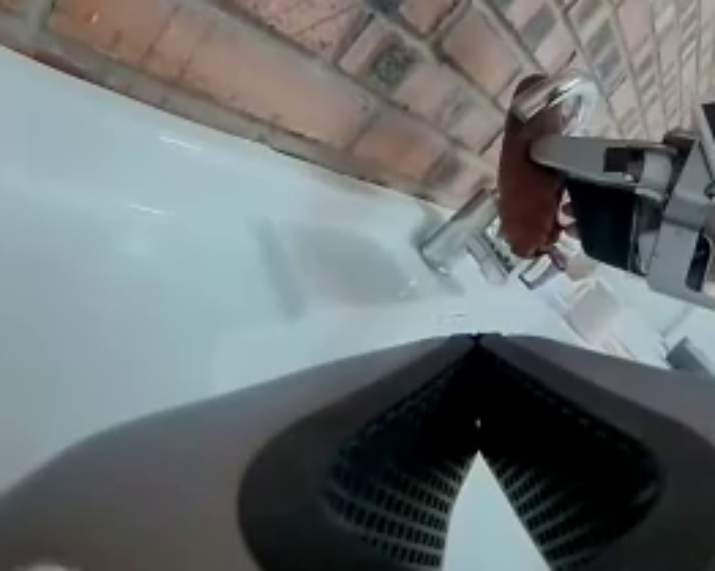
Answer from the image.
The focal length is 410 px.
**Give me the range from the camera to the spot at (167,135). Roughly is fine.**
261 mm.

**Work out how far the spot at (637,157) is from the camera's viewpoint. Roughly is fine.**
It's about 233 mm away.

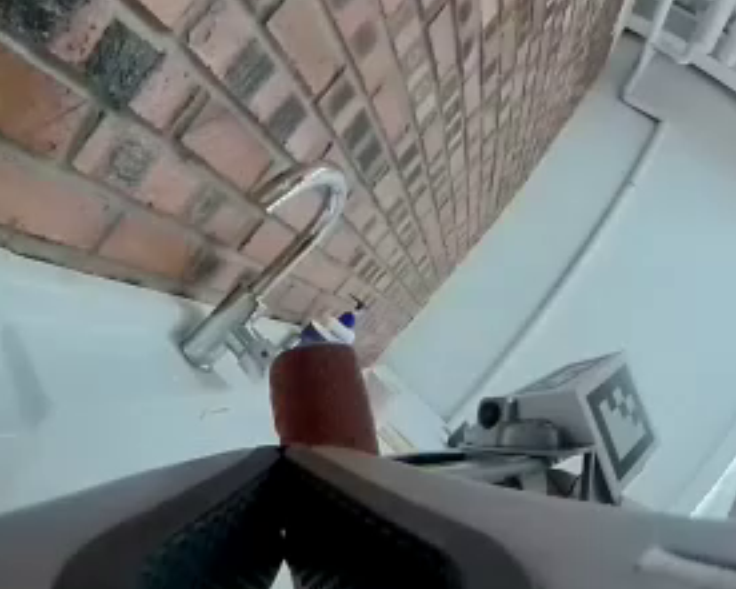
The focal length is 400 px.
**Give me the range from the camera to the spot at (556,94). Roughly is fine.**
1280 mm.

**Work out how far the spot at (276,99) is from the camera's viewpoint. Roughly is fine.**
It's about 349 mm away.

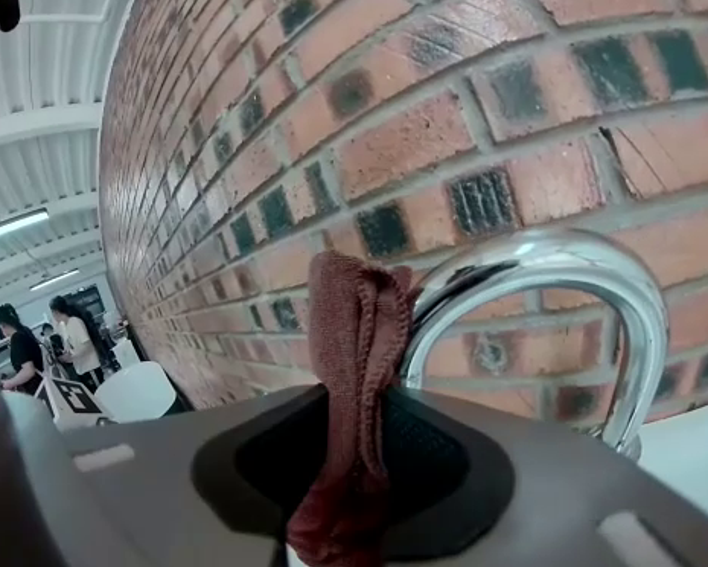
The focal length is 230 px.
**Give me the range from the camera to the spot at (189,342). Roughly is fine.**
660 mm.

**Work out how far the spot at (300,372) is from the camera's viewpoint. Roughly is fine.**
It's about 338 mm away.

